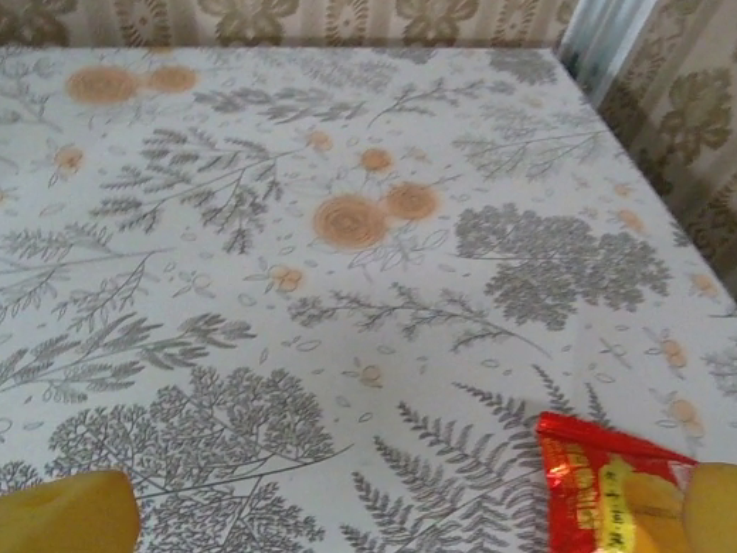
Measure the straight-line distance from pixel x=199, y=166 to pixel x=294, y=57. Report lengths in centimeters. Reply in plain English. Answer: I get 12.8cm.
Measure the straight-line distance from pixel x=149, y=319 to pixel x=77, y=297. Report lengths in centimeters. Reply in plain English. Answer: I get 3.5cm.
Measure the straight-line distance from pixel x=411, y=488 to pixel x=498, y=516. Report lengths in centimeters. Reply in plain English. Answer: I get 3.8cm.
